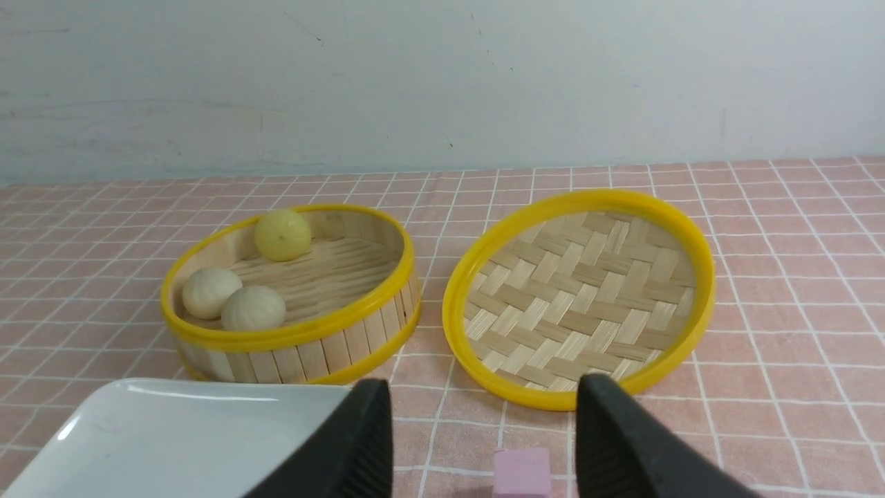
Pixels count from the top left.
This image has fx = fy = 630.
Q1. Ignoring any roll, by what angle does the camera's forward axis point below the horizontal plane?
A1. 30°

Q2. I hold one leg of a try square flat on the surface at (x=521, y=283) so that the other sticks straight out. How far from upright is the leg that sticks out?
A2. 21°

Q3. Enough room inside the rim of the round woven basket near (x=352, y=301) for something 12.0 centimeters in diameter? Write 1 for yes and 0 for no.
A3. 1

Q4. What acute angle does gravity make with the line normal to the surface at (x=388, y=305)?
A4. 90°

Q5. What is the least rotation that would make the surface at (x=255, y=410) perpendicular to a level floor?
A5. 69°

